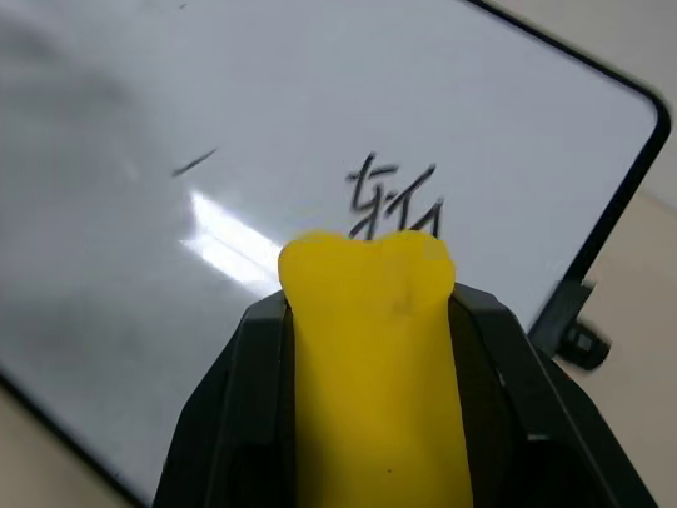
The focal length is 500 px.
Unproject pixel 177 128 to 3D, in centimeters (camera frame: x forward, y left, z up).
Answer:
(16.5, 5.5, 4.3)

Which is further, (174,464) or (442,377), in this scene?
(442,377)

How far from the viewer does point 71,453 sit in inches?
5.24

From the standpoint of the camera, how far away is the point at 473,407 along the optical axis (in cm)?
7.7

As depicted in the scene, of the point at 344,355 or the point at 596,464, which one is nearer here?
the point at 596,464

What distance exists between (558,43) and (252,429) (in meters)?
0.180

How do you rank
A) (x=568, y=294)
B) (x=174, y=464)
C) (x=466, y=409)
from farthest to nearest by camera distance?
(x=568, y=294), (x=466, y=409), (x=174, y=464)

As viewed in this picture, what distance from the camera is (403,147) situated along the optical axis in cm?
16.6

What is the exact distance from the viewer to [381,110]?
0.170 m

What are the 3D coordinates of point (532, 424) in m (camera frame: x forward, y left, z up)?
(0.063, -0.024, -0.022)

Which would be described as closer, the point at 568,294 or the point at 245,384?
the point at 245,384

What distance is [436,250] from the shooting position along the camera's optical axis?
0.311 feet

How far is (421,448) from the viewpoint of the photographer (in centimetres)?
7.9

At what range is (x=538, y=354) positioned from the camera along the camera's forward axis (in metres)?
0.077

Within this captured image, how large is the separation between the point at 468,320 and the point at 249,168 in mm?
101

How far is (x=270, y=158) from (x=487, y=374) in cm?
11.1

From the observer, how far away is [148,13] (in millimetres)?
178

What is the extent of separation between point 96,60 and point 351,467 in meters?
0.164

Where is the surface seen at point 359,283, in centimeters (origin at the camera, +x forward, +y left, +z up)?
(9.2, -0.4, -0.5)

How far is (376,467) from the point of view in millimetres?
77

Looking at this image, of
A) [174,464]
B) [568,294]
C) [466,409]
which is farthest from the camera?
[568,294]

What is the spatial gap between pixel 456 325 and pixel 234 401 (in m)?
0.042

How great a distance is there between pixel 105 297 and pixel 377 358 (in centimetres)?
9.8
